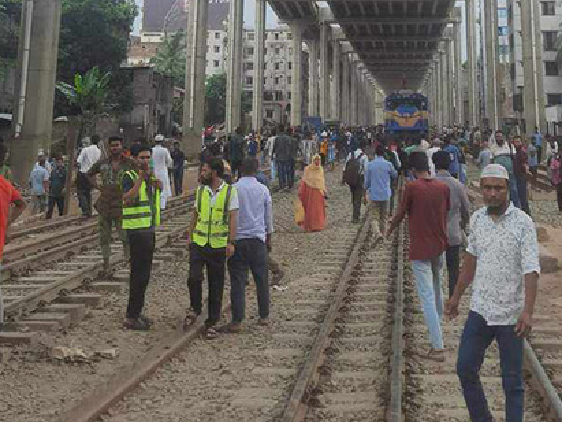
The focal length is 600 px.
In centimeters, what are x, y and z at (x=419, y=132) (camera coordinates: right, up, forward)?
(770, 439, 3270)

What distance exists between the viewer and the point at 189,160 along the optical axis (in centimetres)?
3149

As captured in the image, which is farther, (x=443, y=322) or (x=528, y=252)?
(x=443, y=322)

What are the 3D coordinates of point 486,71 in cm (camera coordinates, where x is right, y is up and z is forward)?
(1369, 930, 3872)

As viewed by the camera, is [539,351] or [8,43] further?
[8,43]

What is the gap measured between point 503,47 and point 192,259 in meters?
58.2

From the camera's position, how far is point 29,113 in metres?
19.6

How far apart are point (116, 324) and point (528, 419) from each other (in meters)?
4.60

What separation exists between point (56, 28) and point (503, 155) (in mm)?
15193

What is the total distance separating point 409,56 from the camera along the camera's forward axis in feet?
237

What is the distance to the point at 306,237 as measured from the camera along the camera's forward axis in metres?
12.5

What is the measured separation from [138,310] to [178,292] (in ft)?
5.56

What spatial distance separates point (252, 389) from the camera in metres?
5.01

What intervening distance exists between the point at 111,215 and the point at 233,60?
2814 centimetres

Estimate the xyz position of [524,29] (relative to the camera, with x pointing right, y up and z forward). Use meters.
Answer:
(12.05, 9.01, 28.51)

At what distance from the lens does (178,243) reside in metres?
11.5

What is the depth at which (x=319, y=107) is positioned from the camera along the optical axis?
54.0 meters

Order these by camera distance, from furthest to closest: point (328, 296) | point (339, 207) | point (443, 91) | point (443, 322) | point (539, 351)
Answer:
1. point (443, 91)
2. point (339, 207)
3. point (328, 296)
4. point (443, 322)
5. point (539, 351)

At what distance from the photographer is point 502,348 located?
3463mm

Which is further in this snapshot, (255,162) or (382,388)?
(255,162)

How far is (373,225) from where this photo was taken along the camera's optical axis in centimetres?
1166

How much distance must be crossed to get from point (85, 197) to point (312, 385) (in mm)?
11012

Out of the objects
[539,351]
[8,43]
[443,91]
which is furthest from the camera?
[443,91]
